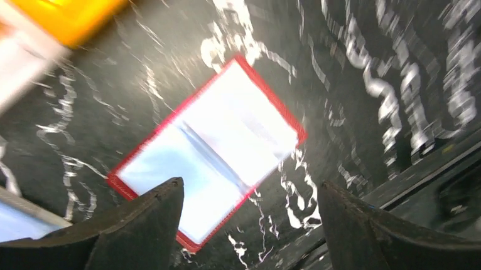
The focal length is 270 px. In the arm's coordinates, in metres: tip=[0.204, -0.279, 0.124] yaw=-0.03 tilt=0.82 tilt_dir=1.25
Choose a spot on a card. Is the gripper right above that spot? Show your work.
Card: at (222, 142)
Where the gripper would land: (218, 162)
Gap right in the picture ~ 0.004 m
Gap up in the picture ~ 0.017 m
Picture right, in the arm's axes = (cos(yaw), sin(yaw)) = (cos(-0.03), sin(-0.03)) = (1.000, -0.030)
Picture up, in the arm's axes = (-sin(yaw), cos(yaw)) = (0.030, 1.000)
Move = gap right * picture right + gap up * picture up = 0.004 * (1.000, -0.030) + 0.017 * (0.030, 1.000) = (0.005, 0.017) m
Target = tip + move = (0.204, -0.279) + (0.005, 0.017) = (0.209, -0.262) m
Distance to move = sqrt(0.005**2 + 0.017**2) = 0.018 m
Lined up (within 0.02 m)? 0.018 < 0.02, so yes
